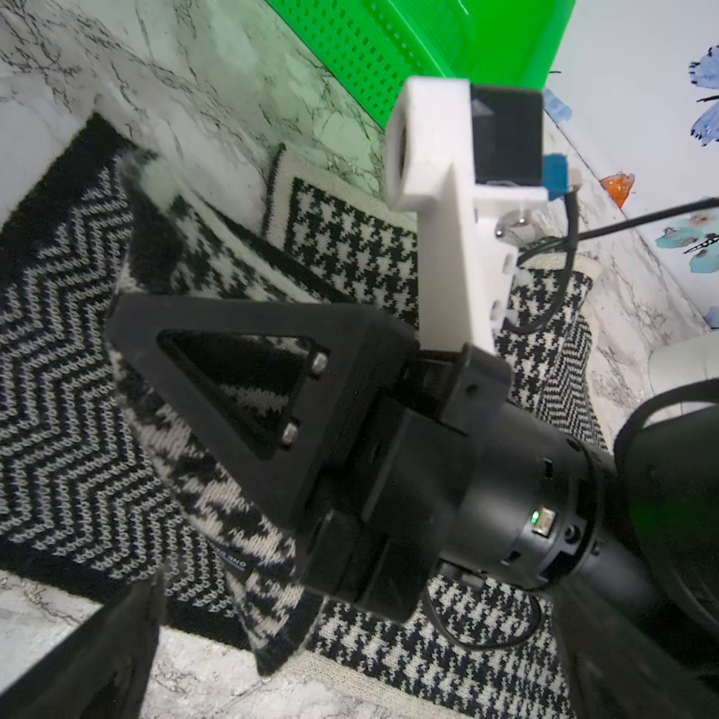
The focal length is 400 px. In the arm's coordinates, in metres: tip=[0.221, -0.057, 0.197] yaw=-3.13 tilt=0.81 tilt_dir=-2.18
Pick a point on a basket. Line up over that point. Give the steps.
Basket: at (376, 41)
Spot straight below the gripper: (334, 585)
Offset right in the picture ≈ 0.093 m
Offset up in the picture ≈ 0.295 m
Picture right, in the arm's axes = (cos(yaw), sin(yaw)) = (cos(-3.13), sin(-3.13)) = (-1.000, -0.012)
Picture up, in the arm's axes = (-sin(yaw), cos(yaw)) = (0.012, -1.000)
Move = offset right × picture right + offset up × picture up = 0.093 × (-1.000, -0.012) + 0.295 × (0.012, -1.000) = (-0.089, -0.296) m
Goal = tip + move = (0.221, -0.057) + (-0.089, -0.296) = (0.132, -0.353) m
Length of the move = √((-0.089)² + (-0.296)²) = 0.309 m
Lined up before the move (within 0.02 m)? 0.309 ≥ 0.02, so no
